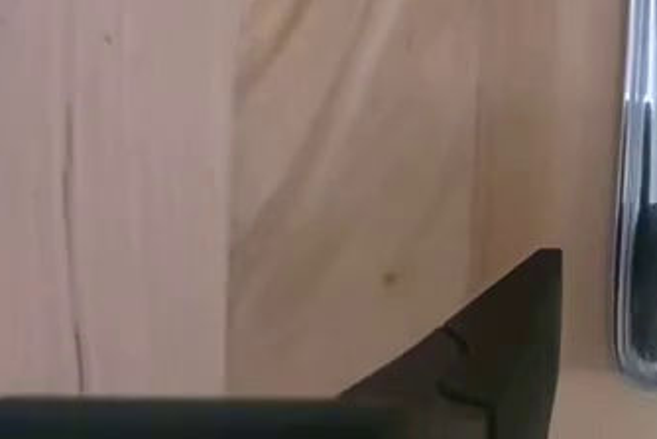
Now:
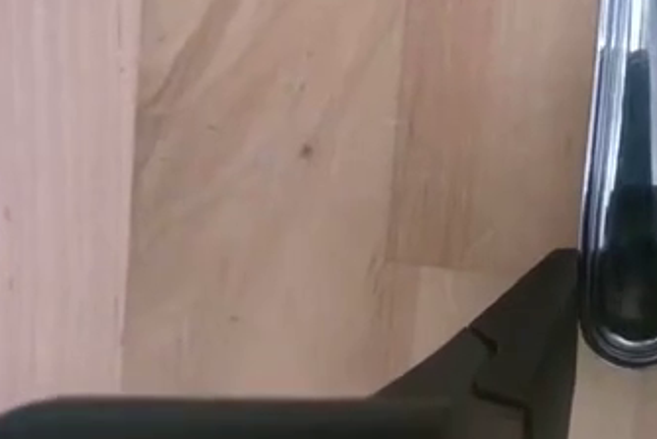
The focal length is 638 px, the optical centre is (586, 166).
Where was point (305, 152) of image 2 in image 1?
[389, 280]
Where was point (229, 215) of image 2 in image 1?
[322, 340]
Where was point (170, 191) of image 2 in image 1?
[263, 323]
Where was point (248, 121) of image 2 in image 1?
[334, 254]
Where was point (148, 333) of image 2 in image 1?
hidden
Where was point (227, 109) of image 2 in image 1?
[314, 245]
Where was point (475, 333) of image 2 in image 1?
on the gripper
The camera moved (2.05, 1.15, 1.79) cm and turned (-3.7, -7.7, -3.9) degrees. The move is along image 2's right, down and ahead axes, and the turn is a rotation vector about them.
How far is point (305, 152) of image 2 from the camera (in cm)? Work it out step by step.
Same point in image 1: (389, 280)
Lens distortion: small
Corrected for the turn = (389, 280) rotated by (3.7, 7.7, 3.9) degrees = (475, 225)
Parallax in x = 475 - 305 = 170 px
Pixels from centre = 475 - 586 = -111 px
Depth = (focal length · move right - pixels from centre · move ahead) / parallax = (638 · 2.05 - (-111) · 1.79) / 170 = (1307.9 - (-198.69)) / 170 = 1506.59 / 170 = 8.9 cm
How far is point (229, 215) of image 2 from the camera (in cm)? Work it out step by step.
Same point in image 1: (322, 340)
Lens distortion: small
Corrected for the turn = (322, 340) rotated by (3.7, 7.7, 3.9) degrees = (412, 275)
Parallax in x = 412 - 229 = 183 px
Pixels from centre = 412 - 586 = -174 px
Depth = (focal length · move right - pixels from centre · move ahead) / parallax = (638 · 2.05 - (-174) · 1.79) / 183 = (1307.9 - (-311.46)) / 183 = 1619.36 / 183 = 8.8 cm
